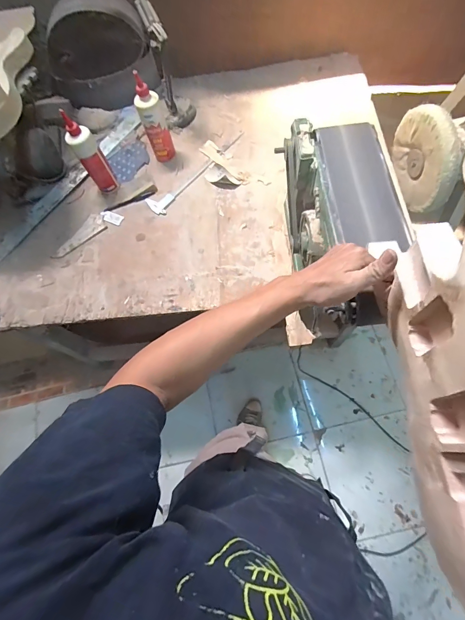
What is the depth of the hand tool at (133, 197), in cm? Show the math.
Opposite edges: (103, 209), (157, 190)
True span across the view ≈ 16.7 cm
Span in pixels = √((157 - 103)² + (209 - 190)²) = 57 px
Focal length ≈ 320 px
Distance = focal length · true span / span in pixels = 320 · 16.7 / 57 = 93.8 cm
